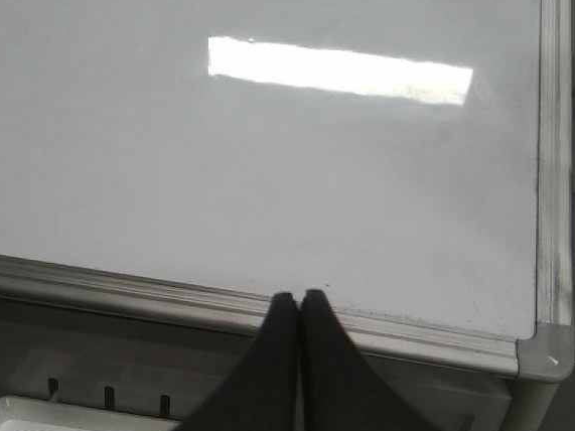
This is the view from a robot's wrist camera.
Under 10 inches from my fingertips to the whiteboard at pixel (261, 128)?

yes

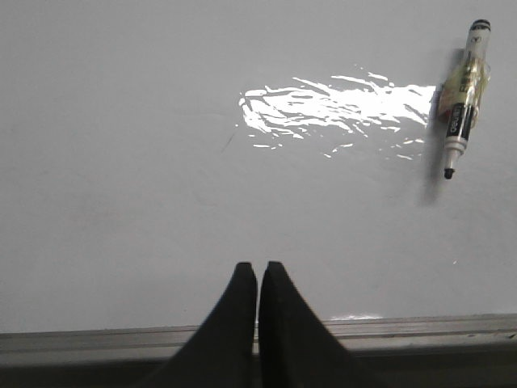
Under 20 inches from my fingertips to the marker at pixel (460, 100)?

yes

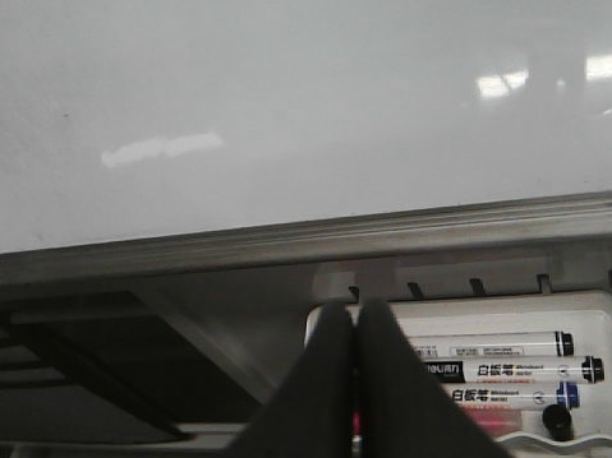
Under 10 inches from my fingertips to the whiteboard at pixel (174, 60)?

yes

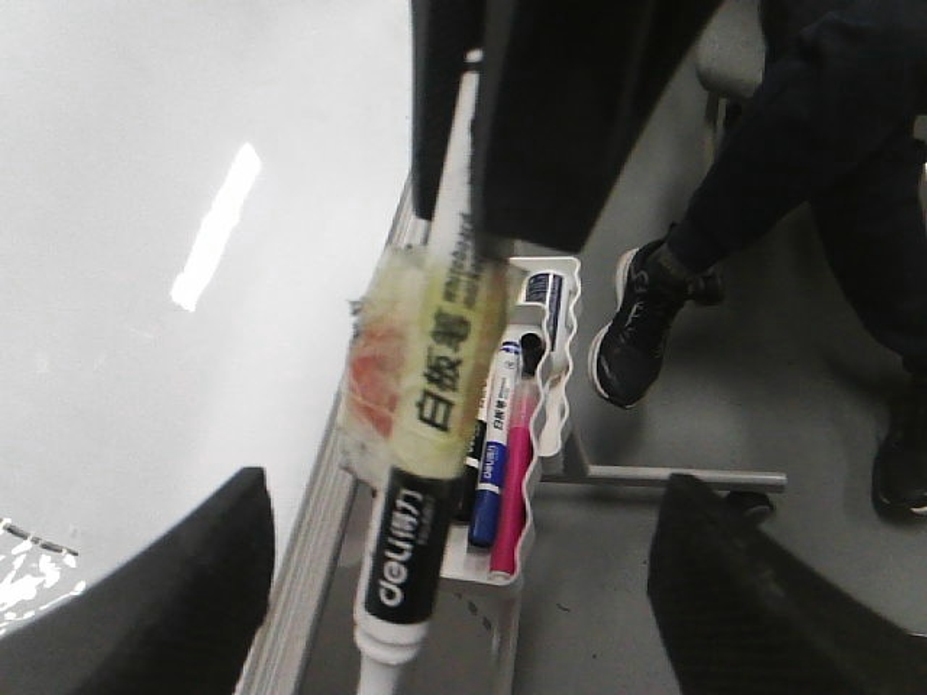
Under 9 inches from my fingertips to the marker at pixel (484, 521)?

no

